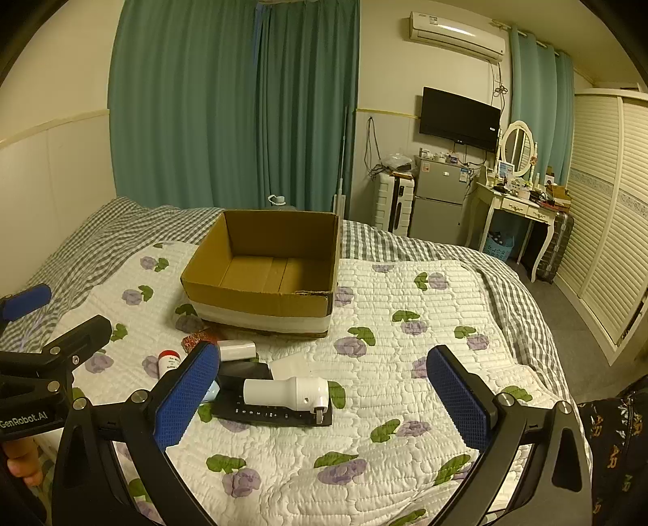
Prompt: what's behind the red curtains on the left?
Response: The curtains on the left are green, not red, and they're closed, so what's behind them can't be seen.

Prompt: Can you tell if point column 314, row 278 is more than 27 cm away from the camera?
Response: yep

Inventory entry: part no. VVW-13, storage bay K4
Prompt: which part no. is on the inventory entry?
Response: The part number is VVW-13.

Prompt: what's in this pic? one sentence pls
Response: A bedroom seen from behind black grippers with blue pads, with an open cardboard box and a few small items on a bed with a floral quilt.

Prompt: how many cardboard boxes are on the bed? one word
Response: One

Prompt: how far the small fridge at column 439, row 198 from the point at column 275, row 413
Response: about 185.8 cm

